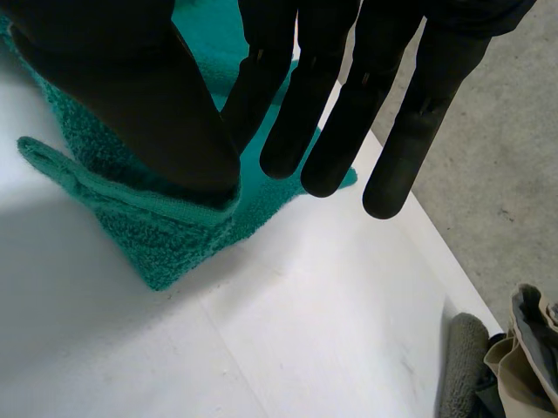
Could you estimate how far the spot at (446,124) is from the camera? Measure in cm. around 58.7 cm
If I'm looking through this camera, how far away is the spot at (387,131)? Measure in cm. around 63.9 cm
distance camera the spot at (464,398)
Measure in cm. around 29.6 cm
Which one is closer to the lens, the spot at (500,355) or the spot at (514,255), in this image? the spot at (500,355)
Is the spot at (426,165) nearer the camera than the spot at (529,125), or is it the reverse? the spot at (529,125)
